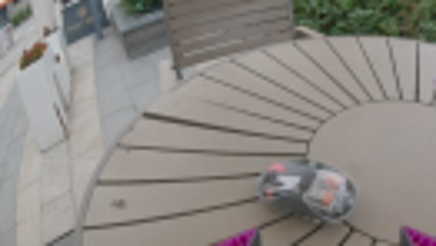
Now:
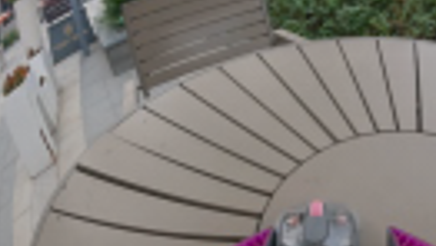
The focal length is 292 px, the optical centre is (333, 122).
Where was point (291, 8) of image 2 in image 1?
[306, 7]
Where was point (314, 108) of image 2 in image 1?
[341, 81]
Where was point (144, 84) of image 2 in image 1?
[178, 65]
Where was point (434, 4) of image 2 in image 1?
out of view
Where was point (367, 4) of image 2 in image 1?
[378, 9]
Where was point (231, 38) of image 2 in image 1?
[258, 30]
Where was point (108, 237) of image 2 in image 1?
[183, 158]
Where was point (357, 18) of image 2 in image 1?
[368, 21]
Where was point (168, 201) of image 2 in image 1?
[236, 133]
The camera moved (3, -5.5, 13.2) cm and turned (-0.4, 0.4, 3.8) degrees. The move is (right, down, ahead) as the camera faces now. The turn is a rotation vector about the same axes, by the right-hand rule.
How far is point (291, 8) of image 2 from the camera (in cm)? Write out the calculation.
In image 1: (306, 7)
Lens distortion: too large to triangulate
Depth ≈ 228.0 cm
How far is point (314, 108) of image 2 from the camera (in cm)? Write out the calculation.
In image 1: (341, 81)
Lens distortion: small
With the camera's turn undone = (341, 81) rotated by (0.4, -0.4, -3.8) degrees = (336, 79)
Parallax in y = 79 − 108 = -29 px
Pixels from centre = 79 − 122 = -43 px
Depth = (focal length × move down − pixels from centre × move ahead) / parallax = (292 × (-5.5) − (-43) × 13.2) / (-29) = (-1606 − (-567.6)) / (-29) = -1038.4 / (-29) = 35.8 cm
